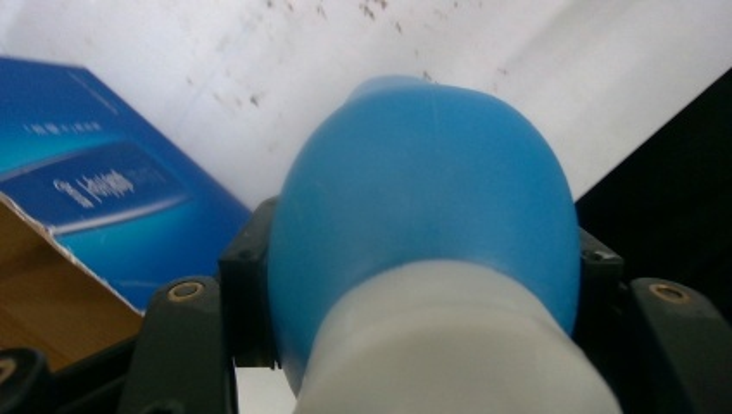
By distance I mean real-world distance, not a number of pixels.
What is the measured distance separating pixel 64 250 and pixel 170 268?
2.07 inches

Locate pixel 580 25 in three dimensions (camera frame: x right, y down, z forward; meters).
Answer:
(0.160, -0.137, 0.278)

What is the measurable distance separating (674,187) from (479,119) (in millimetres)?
445

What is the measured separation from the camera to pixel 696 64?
279 millimetres

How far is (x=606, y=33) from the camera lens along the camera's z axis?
10.95 inches

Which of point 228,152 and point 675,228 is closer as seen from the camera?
point 228,152

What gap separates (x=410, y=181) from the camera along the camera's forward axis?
72mm

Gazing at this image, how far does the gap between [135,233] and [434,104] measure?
21.4 centimetres

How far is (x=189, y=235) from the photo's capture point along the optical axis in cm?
25.7

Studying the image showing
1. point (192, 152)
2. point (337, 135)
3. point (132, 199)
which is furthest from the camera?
point (192, 152)

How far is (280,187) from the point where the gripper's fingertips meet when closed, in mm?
238

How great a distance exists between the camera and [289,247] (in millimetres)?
78

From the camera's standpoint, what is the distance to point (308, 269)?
2.93 inches

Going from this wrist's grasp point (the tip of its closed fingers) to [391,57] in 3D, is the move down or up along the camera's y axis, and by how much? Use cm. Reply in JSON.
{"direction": "up", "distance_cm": 12.6}

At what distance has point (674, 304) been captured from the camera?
6.8cm

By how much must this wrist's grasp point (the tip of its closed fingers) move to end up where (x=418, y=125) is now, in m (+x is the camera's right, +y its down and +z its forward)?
(0.001, -0.024, -0.037)

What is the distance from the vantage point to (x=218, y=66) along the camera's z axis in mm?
309

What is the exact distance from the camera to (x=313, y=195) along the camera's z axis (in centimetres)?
7.7

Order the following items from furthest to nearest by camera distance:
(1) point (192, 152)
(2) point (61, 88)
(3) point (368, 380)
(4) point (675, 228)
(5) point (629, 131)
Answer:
(4) point (675, 228) → (1) point (192, 152) → (5) point (629, 131) → (2) point (61, 88) → (3) point (368, 380)

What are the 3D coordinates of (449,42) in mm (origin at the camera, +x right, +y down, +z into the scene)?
(64, -128, 289)

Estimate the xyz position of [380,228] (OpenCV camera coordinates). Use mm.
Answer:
(3, 4, 70)

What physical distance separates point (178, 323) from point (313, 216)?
0.100 ft

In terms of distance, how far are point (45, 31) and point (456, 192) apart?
40.5 cm

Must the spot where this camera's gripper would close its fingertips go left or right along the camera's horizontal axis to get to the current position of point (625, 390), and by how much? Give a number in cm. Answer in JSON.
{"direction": "right", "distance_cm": 3.8}

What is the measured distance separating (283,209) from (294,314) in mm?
22

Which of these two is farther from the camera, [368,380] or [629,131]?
[629,131]

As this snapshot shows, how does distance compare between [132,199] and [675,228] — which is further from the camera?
[675,228]
